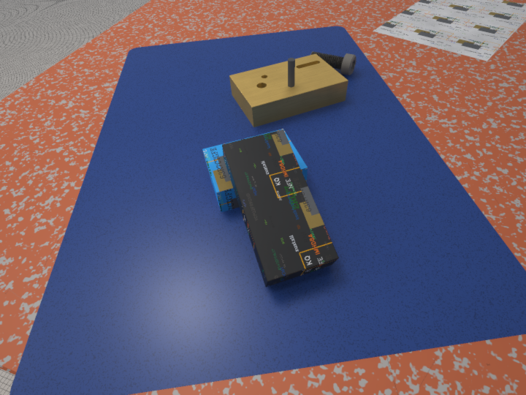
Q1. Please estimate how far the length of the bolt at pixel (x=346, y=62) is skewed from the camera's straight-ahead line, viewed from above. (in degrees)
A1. ~57 degrees

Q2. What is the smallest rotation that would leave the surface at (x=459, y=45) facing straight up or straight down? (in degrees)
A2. ~0 degrees

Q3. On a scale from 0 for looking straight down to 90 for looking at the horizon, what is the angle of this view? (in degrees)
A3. ~42 degrees

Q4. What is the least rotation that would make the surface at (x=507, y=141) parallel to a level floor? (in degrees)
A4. ~0 degrees

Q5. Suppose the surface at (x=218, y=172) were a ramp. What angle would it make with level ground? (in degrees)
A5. ~0 degrees

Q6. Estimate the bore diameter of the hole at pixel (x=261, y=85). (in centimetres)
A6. ~1.4 cm

